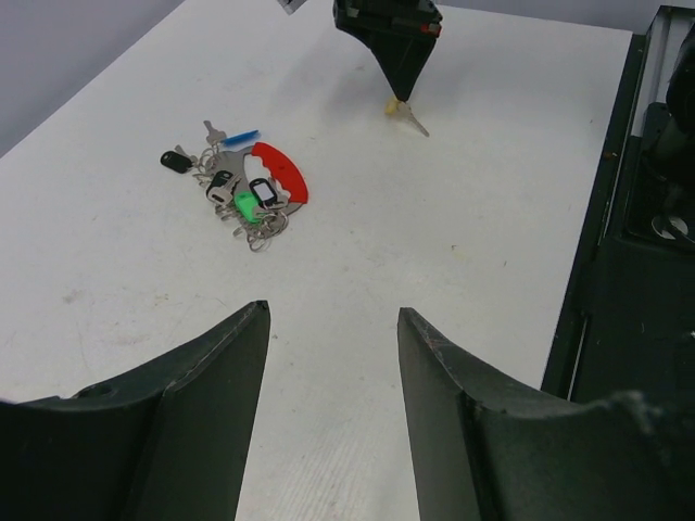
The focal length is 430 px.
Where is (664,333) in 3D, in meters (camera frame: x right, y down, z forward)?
(0.264, 0.057, 0.350)

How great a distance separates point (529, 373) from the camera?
34.6 centimetres

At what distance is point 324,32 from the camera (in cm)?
64.1

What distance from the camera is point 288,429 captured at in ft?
1.12

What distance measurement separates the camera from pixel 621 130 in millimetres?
475

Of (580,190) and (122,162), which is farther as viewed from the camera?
(122,162)

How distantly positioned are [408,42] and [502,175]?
0.17m

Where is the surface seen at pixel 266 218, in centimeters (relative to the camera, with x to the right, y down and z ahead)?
(-8.4, -5.0, 45.5)

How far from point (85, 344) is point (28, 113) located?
1.310 feet

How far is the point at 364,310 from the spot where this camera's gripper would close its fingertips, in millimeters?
244

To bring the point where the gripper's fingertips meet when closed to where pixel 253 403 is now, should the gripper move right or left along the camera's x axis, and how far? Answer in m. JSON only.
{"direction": "left", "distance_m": 0.023}

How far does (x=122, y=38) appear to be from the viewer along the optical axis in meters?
0.68

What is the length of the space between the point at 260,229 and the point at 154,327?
0.14m

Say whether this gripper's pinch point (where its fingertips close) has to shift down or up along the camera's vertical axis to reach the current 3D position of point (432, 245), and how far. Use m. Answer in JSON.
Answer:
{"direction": "up", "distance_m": 0.036}

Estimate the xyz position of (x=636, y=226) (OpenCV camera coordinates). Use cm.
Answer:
(27.7, -3.7, 40.1)

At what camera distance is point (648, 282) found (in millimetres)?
376

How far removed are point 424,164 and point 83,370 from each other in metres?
0.40

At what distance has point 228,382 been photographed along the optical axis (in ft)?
0.34

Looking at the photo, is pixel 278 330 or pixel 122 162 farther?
pixel 122 162

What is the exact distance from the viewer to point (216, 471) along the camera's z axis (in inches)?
3.77

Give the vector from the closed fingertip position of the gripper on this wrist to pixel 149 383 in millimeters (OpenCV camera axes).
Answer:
(-31, 5, -71)

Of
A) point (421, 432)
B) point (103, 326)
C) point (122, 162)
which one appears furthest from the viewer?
point (122, 162)

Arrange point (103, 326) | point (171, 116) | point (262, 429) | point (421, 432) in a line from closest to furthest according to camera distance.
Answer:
point (421, 432) < point (262, 429) < point (103, 326) < point (171, 116)

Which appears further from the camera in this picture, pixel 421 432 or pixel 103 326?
pixel 103 326

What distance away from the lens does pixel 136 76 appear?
63.4 centimetres

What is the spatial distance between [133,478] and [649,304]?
0.42 m

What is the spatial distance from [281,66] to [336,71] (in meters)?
0.08
